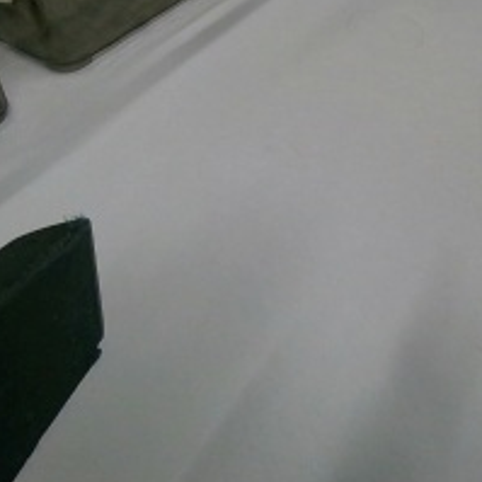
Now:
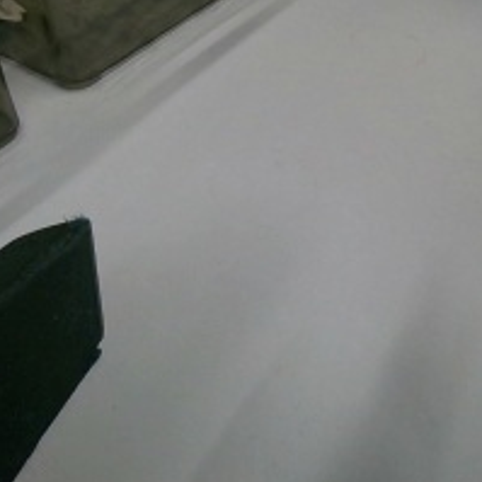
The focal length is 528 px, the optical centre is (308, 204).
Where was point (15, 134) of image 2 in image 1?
[4, 116]
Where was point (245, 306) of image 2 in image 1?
[229, 290]
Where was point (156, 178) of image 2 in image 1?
[144, 161]
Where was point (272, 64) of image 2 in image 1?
[266, 47]
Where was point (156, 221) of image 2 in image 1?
[143, 204]
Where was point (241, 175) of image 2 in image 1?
[230, 159]
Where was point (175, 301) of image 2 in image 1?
[159, 284]
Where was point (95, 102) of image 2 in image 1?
[86, 85]
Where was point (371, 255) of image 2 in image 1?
[359, 240]
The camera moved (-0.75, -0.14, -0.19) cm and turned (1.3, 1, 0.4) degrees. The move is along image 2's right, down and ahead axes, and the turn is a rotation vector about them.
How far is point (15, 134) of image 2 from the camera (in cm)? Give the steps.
In image 1: (4, 116)
Lens distortion: small
Corrected for the turn = (4, 116) rotated by (-1.3, -1, -0.4) degrees = (-8, 130)
Shift in x = -8 - 15 = -23 px
Pixels from centre = -8 - 308 = -316 px
Depth = (focal length * move right - pixels from centre * move ahead) / shift = (528 * (-0.75) - (-316) * (-0.19)) / (-23) = (-396 - 60.04) / (-23) = -456.04 / (-23) = 19.8 cm
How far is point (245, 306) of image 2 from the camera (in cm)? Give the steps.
In image 1: (229, 290)
Lens distortion: small
Corrected for the turn = (229, 290) rotated by (-1.3, -1, -0.4) degrees = (220, 303)
Shift in x = 220 - 245 = -25 px
Pixels from centre = 220 - 308 = -88 px
Depth = (focal length * move right - pixels from centre * move ahead) / shift = (528 * (-0.75) - (-88) * (-0.19)) / (-25) = (-396 - 16.72) / (-25) = -412.72 / (-25) = 16.5 cm
